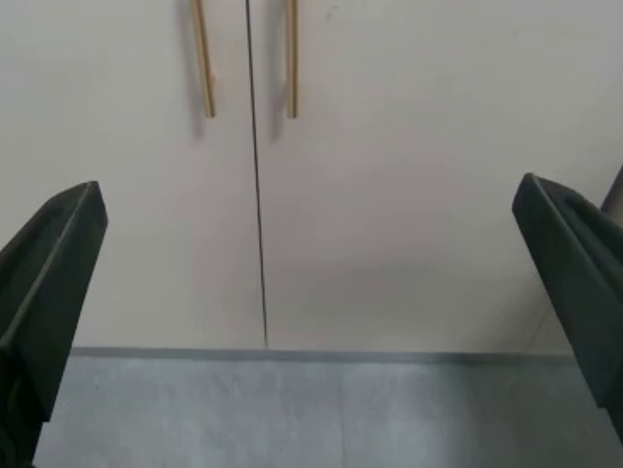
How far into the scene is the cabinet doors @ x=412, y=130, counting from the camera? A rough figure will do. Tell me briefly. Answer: It's roughly 57 cm from the lens.
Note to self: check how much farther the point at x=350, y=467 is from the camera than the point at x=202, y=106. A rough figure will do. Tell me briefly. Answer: Around 29 cm, I think.
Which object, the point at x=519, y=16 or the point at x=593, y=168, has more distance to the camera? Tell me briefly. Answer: the point at x=593, y=168
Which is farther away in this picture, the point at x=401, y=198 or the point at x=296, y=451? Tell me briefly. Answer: It's the point at x=296, y=451.
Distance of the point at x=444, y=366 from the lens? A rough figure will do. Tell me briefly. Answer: That's 96 cm.
